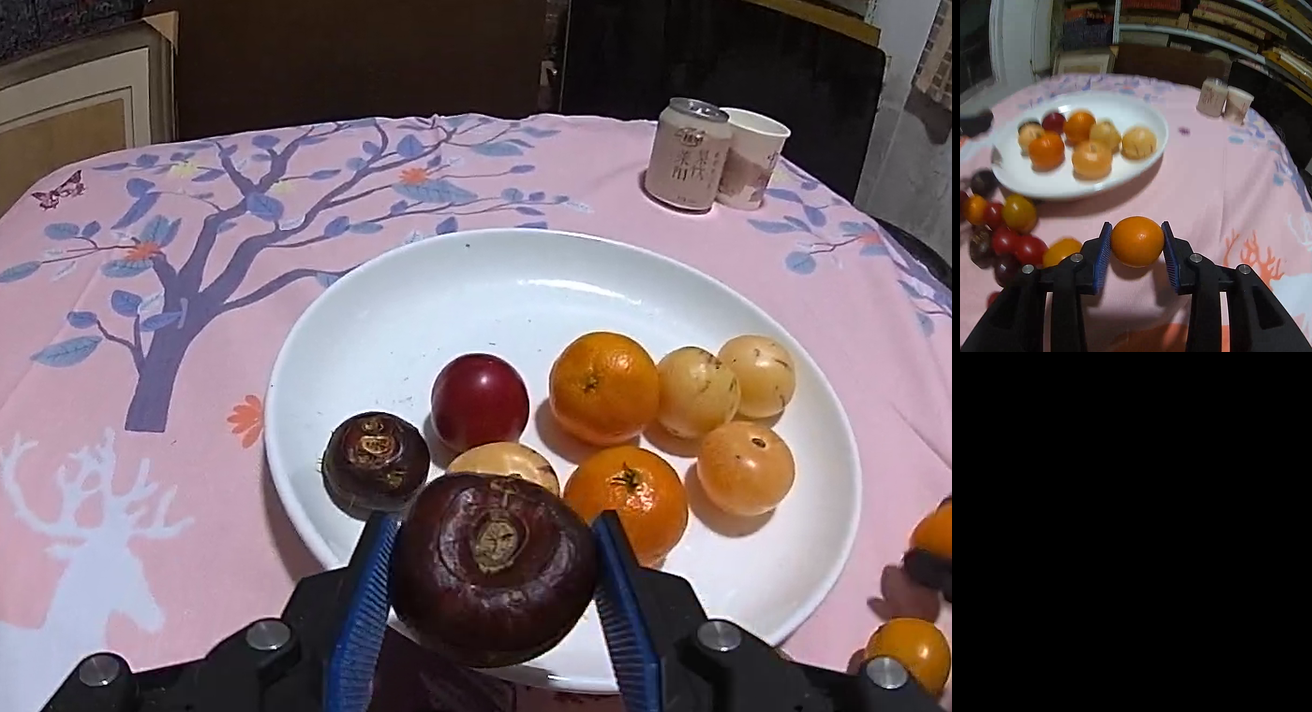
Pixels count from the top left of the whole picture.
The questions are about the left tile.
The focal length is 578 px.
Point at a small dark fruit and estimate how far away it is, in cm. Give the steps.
Location: (375, 465)
Edges: (322, 474), (428, 451)
Size in the image = √((428 − 322)² + (474 − 451)²) = 108 px
Physical size ≈ 4.0 cm
Distance = focal length × physical size ÷ size in the image = 578 × 4.0 ÷ 108 = 21.4 cm
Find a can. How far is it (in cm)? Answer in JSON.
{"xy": [688, 168], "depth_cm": 44.0}
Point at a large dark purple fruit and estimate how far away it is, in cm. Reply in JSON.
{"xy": [495, 561], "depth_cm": 10.4}
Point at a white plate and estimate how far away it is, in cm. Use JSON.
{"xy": [501, 294], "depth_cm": 31.7}
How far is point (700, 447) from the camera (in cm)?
22.6
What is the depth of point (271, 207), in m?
0.41
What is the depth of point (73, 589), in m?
0.17
